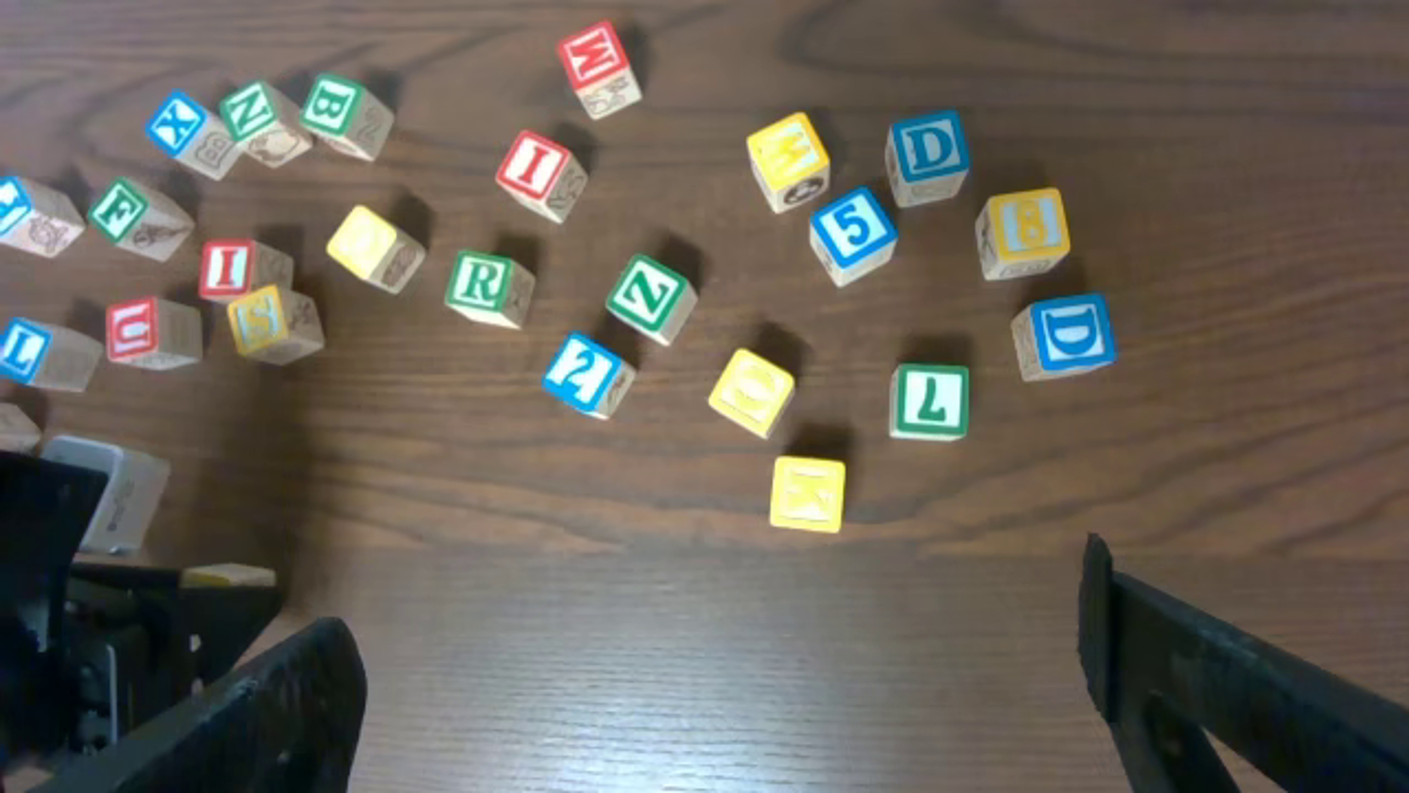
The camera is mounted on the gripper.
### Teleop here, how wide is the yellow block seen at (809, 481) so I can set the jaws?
29 mm

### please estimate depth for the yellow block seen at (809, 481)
311 mm

